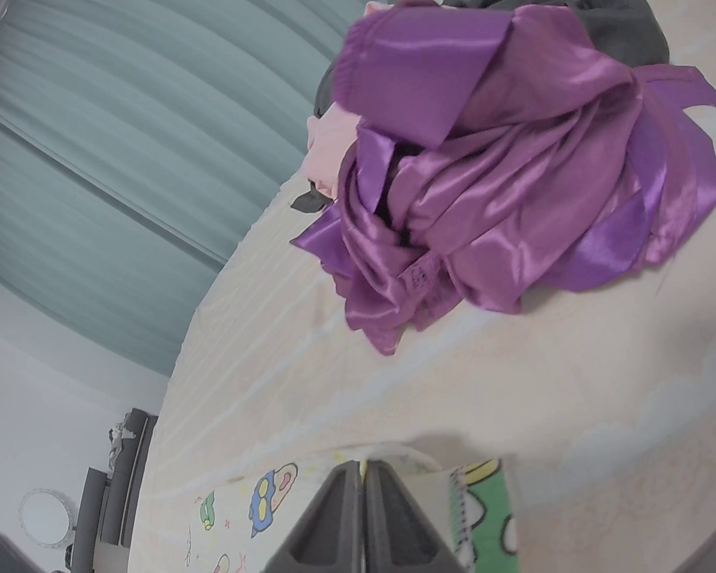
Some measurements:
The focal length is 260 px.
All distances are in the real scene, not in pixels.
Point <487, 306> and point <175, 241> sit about 179.2 cm from each other.
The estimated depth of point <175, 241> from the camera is 143.5 cm.
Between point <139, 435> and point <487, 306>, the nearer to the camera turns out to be point <487, 306>.
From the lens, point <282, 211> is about 72.6 cm away.
